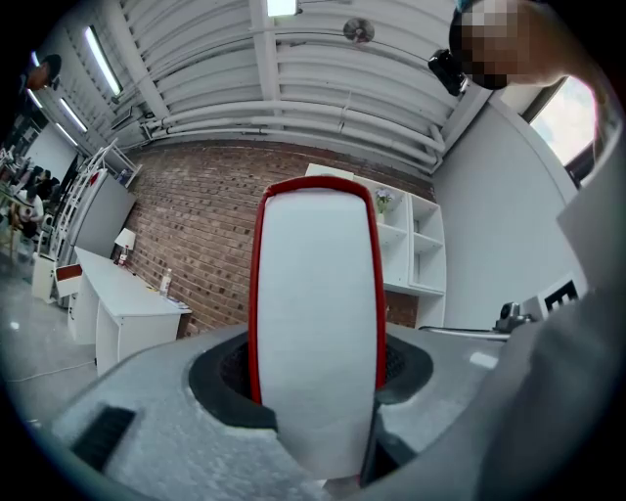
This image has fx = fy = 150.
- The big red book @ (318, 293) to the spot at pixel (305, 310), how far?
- 0.010m
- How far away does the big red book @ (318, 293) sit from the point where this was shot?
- 0.064m
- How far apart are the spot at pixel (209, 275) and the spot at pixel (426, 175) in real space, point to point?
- 2.461m
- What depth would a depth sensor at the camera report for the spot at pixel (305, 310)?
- 0.062m
